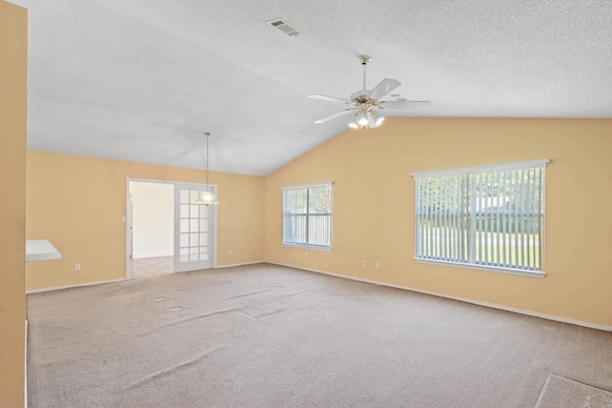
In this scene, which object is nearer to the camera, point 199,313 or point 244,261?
point 199,313

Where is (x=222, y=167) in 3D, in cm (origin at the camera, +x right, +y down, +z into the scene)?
(-199, -86, 773)

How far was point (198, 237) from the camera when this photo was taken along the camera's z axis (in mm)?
7742

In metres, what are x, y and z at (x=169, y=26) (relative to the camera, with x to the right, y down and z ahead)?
(-1.19, -1.55, 2.84)

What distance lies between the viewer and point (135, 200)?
998 cm

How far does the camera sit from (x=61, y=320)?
13.3ft

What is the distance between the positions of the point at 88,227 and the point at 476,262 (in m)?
6.71

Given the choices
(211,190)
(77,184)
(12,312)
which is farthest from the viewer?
(211,190)

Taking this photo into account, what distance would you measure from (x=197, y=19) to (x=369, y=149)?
4.29 meters

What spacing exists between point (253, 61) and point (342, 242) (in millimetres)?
4332

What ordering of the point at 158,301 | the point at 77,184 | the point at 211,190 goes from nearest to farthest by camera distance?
the point at 158,301 < the point at 77,184 < the point at 211,190

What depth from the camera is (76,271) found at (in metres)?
5.83

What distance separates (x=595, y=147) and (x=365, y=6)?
3598 millimetres

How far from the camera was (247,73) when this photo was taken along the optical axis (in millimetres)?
4067

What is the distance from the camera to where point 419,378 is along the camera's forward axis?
269 cm

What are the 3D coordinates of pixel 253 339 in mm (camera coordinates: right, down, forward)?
(-563, 1462, 3501)

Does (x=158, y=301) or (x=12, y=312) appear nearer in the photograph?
(x=12, y=312)

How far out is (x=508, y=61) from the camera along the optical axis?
248cm

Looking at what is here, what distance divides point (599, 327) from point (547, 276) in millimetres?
728

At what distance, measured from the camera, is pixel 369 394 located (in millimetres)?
2440

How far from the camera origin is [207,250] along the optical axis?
7885mm

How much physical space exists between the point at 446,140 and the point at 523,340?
119 inches
